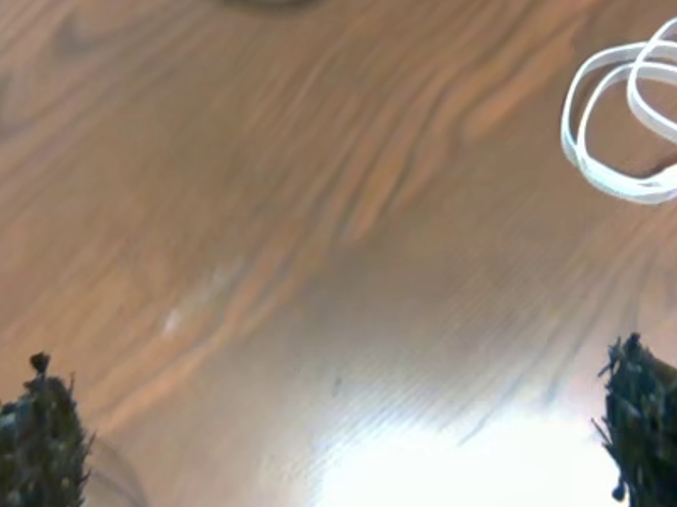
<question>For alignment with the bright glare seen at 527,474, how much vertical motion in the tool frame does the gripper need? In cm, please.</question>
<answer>26.3 centimetres down</answer>
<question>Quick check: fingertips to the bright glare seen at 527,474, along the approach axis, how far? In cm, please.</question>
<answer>21.0 centimetres</answer>
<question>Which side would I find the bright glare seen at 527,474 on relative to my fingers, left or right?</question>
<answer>right</answer>
